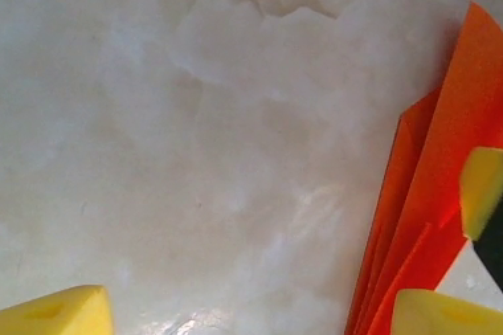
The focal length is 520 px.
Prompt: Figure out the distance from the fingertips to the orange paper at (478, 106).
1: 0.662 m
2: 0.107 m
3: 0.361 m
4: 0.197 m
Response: 4

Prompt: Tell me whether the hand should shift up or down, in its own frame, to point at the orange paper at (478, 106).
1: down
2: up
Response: 1

